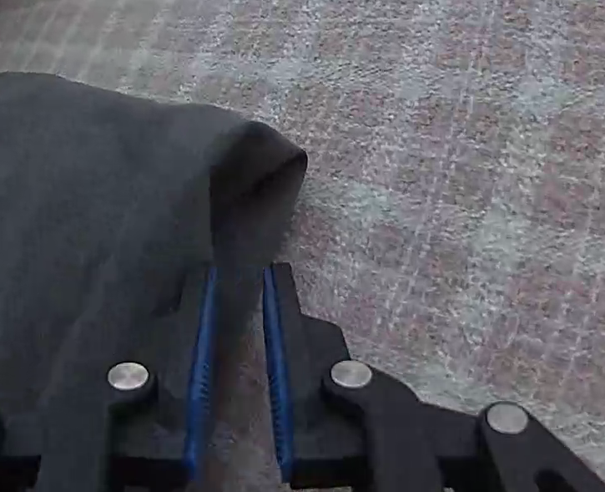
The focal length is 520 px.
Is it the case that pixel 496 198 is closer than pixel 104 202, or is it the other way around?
pixel 496 198

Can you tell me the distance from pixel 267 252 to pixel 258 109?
5.4 centimetres

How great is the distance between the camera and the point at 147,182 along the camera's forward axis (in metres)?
0.149

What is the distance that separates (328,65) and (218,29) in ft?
0.219

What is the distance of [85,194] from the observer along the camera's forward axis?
0.159 metres

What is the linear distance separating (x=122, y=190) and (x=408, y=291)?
91 millimetres

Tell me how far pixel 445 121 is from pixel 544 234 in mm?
42

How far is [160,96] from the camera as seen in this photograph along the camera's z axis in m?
0.205

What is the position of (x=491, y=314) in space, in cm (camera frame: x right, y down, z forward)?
(4.4, 1.7, 11.4)

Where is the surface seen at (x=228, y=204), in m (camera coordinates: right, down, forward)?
(-0.022, -0.012, 0.150)

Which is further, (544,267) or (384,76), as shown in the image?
(384,76)

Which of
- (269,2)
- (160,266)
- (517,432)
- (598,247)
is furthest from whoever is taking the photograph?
(269,2)

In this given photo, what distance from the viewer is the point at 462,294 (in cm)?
11.9

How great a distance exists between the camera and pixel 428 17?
0.474ft

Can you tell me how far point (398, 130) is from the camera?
0.460 ft

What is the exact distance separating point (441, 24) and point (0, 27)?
41.4cm

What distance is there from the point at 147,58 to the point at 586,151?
0.192 metres

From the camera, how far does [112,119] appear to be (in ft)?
0.554

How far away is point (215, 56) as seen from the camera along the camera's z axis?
19.4 cm

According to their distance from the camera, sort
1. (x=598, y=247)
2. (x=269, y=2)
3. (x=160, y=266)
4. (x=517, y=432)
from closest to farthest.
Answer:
(x=517, y=432), (x=598, y=247), (x=160, y=266), (x=269, y=2)

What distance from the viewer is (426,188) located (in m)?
0.130

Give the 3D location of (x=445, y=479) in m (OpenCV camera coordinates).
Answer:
(0.023, 0.038, 0.074)

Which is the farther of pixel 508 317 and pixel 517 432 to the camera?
pixel 508 317
